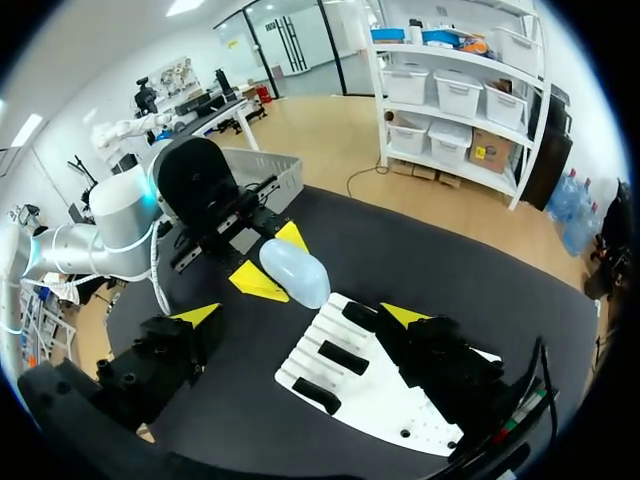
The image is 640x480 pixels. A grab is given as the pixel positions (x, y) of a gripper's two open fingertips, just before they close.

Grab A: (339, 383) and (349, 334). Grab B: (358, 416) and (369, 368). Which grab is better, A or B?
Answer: A

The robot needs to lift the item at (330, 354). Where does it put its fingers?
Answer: [[335, 371], [352, 345]]

